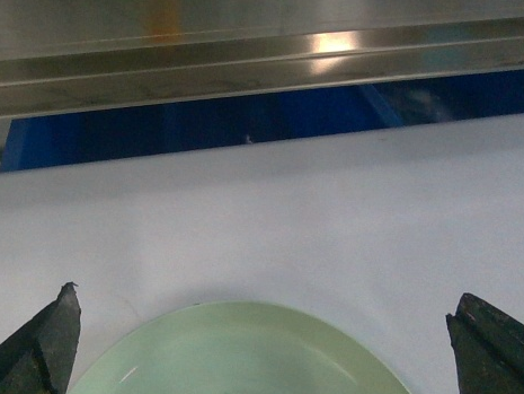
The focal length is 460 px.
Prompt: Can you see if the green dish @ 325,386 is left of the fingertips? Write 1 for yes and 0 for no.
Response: 0

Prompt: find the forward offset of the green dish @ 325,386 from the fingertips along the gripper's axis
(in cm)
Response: 7.2 cm

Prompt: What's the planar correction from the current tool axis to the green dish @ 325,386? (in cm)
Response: 4.1 cm to the right, 11.1 cm down

